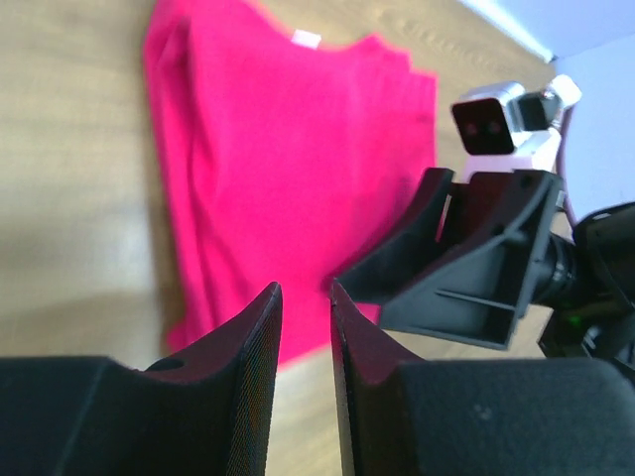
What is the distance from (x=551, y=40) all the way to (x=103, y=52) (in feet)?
2.30

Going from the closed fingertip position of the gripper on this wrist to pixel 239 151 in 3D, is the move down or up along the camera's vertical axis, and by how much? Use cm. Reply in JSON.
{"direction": "up", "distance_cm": 7.2}

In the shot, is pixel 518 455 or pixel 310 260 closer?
pixel 518 455

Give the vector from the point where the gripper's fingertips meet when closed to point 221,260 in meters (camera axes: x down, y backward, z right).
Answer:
(-0.009, -0.067, -0.048)

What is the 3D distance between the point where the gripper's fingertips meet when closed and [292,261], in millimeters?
95

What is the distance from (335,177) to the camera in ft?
0.91

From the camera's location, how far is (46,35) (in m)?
0.18

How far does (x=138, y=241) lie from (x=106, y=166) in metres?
0.04

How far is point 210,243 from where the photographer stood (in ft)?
0.70

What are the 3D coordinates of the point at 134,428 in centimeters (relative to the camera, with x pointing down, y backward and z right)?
(2.0, -4.2, -2.0)

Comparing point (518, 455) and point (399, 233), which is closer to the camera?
point (518, 455)

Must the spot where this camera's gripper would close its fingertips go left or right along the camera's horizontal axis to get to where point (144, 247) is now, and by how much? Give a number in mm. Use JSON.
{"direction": "left", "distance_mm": 85}

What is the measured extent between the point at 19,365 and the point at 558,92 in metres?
0.29

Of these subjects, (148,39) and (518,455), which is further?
(148,39)

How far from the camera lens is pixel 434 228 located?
260 mm

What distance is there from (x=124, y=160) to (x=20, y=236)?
0.191 ft

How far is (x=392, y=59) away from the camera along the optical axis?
13.31 inches

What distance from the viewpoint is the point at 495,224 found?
207 millimetres

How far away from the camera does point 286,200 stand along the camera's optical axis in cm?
24.5

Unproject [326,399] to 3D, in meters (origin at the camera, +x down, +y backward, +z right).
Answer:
(0.113, -0.279, 0.005)

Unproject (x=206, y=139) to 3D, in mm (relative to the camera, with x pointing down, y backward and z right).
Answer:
(-56, -209, -61)

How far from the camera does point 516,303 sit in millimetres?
209

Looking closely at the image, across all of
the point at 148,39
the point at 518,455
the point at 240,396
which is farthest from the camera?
the point at 148,39

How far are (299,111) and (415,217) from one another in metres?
0.10

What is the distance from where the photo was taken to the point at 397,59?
34.3cm

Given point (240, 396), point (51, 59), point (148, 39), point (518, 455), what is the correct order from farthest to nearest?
point (148, 39) → point (51, 59) → point (240, 396) → point (518, 455)

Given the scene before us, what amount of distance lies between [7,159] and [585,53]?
849 mm
